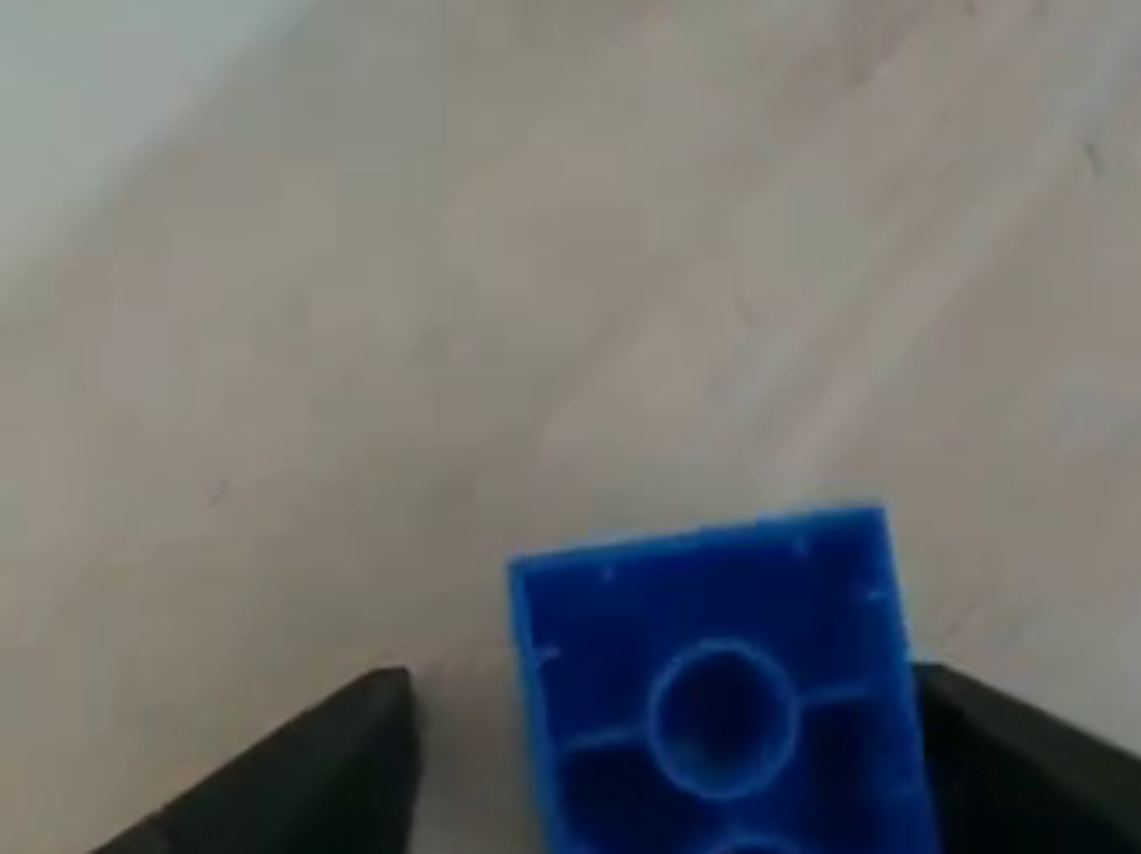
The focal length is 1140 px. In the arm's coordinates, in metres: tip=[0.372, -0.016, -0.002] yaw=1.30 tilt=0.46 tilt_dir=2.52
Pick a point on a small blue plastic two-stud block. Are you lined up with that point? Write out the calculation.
Small blue plastic two-stud block: at (736, 810)
Where the gripper would land: (646, 702)
Offset right in the picture ≈ 0.004 m
Offset up in the picture ≈ -0.007 m
Picture right, in the arm's axes = (cos(yaw), sin(yaw)) = (cos(1.30), sin(1.30)) = (0.267, 0.964)
Picture up, in the arm's axes = (-sin(yaw), cos(yaw)) = (-0.964, 0.267)
Move = offset right × picture right + offset up × picture up = 0.004 × (0.267, 0.964) + (-0.007) × (-0.964, 0.267) = (0.008, 0.002) m
New position = tip + move = (0.372, -0.016) + (0.008, 0.002) = (0.380, -0.014) m
Length of the move = √(0.008² + 0.002²) = 0.008 m
Lined up (within 0.02 m)? 0.008 < 0.02, so yes
